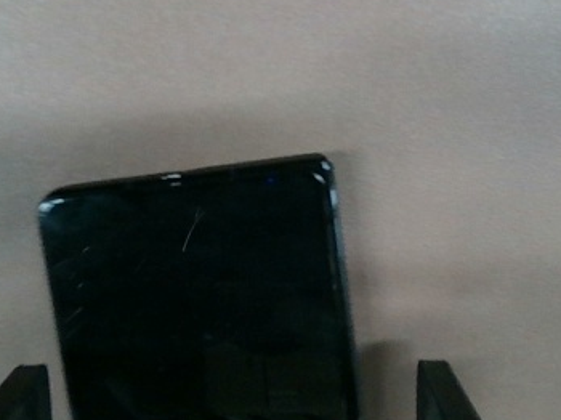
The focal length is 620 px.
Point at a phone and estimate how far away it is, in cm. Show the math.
Pixel: (197, 284)
Endpoints: (64, 369), (352, 334)
Span in the image = √((352 − 64)² + (369 − 334)²) = 290 px
Actual span ≈ 6.9 cm
Depth = focal length × actual span ÷ span in the image = 620 × 6.9 ÷ 290 = 14.8 cm
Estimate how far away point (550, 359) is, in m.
0.160
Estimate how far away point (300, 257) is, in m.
0.144
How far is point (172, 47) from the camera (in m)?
0.151
